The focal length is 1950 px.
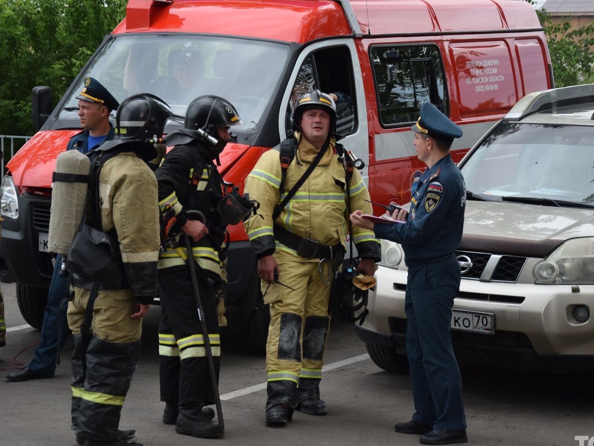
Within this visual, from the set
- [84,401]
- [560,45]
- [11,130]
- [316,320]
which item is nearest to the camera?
[84,401]

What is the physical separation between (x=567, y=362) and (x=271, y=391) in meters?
1.70

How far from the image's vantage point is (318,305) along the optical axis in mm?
11517

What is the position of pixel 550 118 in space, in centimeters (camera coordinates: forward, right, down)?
(1444, 188, -78)

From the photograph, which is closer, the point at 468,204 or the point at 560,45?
the point at 468,204

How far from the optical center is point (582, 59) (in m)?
40.6

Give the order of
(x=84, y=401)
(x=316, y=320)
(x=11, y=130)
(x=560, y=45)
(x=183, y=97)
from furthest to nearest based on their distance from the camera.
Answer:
(x=560, y=45)
(x=11, y=130)
(x=183, y=97)
(x=316, y=320)
(x=84, y=401)

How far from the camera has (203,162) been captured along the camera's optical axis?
419 inches

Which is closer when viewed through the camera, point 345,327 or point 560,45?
point 345,327

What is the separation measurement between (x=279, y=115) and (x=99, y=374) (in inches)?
188

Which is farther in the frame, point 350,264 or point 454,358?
point 350,264

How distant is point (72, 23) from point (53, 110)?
11.6m

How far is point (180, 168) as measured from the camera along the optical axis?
1044 centimetres

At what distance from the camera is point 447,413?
1038 centimetres

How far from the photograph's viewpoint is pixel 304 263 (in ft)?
36.8

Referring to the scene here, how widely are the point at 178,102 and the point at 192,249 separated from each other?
401 cm

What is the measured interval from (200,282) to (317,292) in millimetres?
1157

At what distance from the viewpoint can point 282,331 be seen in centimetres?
1119

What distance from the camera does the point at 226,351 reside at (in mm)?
14560

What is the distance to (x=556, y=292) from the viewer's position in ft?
36.0

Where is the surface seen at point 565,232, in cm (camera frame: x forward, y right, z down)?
(1151, 159, 6)

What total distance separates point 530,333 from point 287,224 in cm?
153

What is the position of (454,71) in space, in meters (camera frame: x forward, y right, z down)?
(17.57, 1.43, -1.37)
